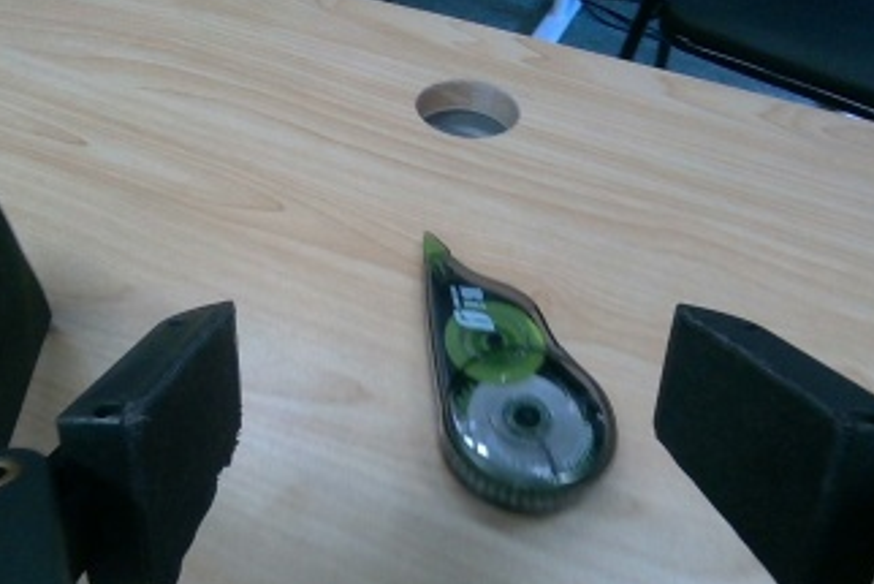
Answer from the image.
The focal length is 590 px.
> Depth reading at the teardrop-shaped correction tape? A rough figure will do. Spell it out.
Seven inches.
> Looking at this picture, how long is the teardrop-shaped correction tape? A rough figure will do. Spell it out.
Three inches.
